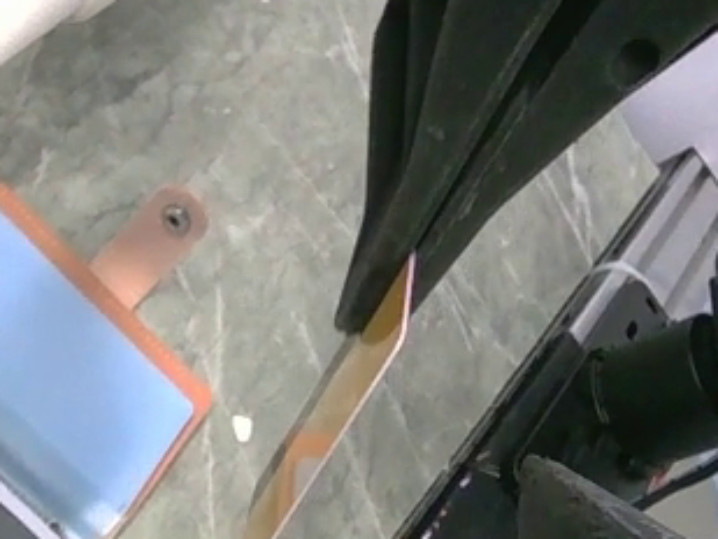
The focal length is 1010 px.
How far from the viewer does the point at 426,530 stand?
399 mm

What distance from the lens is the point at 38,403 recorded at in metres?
0.289

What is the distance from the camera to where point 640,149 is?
2.269 feet

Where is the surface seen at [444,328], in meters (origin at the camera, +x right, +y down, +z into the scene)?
(0.038, 0.028, 0.463)

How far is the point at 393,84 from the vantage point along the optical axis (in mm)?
236

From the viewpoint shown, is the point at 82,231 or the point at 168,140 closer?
the point at 82,231

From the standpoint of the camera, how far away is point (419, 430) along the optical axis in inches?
16.61

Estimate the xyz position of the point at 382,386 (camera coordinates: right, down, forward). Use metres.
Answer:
(0.009, 0.049, 0.417)

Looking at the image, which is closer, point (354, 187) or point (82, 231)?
point (82, 231)

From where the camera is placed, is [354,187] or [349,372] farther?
[354,187]

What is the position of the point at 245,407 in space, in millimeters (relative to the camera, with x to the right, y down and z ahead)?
(-42, 51, 362)

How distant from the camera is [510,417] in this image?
0.466 metres

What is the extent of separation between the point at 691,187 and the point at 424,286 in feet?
1.787

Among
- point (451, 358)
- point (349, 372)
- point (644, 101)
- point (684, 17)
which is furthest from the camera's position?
point (644, 101)

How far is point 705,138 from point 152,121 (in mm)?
473

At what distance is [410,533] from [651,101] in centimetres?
45.3

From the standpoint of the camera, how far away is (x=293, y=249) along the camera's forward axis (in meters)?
0.417

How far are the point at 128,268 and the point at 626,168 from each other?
41.5cm

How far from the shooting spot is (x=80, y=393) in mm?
302

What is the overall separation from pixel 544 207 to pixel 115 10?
26.9cm

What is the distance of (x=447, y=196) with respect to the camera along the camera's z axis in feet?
0.681

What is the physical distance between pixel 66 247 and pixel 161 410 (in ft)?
0.208

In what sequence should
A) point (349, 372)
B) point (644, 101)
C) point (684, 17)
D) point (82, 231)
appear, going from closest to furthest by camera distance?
point (684, 17), point (349, 372), point (82, 231), point (644, 101)
